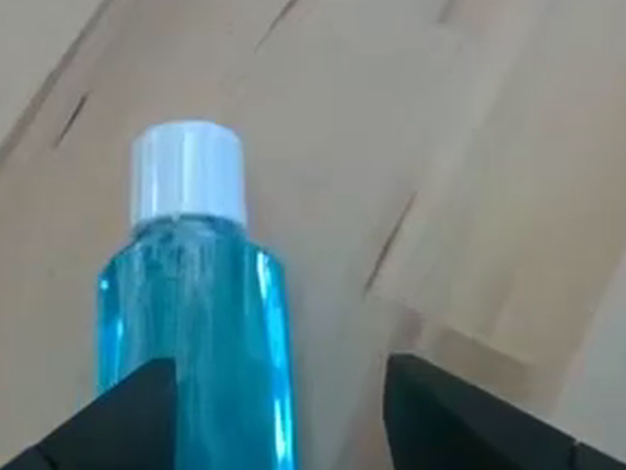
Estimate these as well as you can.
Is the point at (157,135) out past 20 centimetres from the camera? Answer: No
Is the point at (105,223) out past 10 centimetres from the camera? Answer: Yes
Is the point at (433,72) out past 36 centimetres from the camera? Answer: No
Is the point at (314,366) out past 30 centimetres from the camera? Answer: No
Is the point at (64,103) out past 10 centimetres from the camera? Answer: Yes
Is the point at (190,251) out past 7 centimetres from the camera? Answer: Yes
